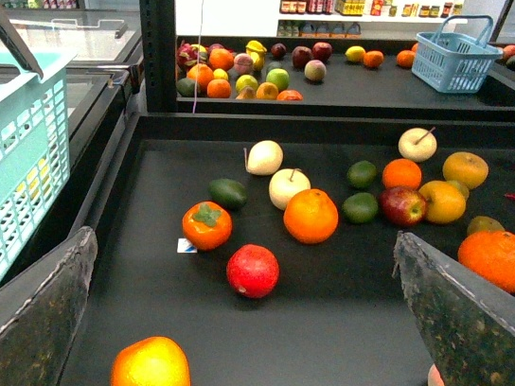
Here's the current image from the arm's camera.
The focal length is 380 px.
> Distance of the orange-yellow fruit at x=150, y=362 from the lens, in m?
0.431 metres from the camera.
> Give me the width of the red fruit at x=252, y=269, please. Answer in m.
My estimate is 0.079 metres.
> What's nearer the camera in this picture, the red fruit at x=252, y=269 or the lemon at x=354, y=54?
Pretty sure it's the red fruit.
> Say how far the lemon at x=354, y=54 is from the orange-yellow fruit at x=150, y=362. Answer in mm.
They're about 1605 millimetres apart.
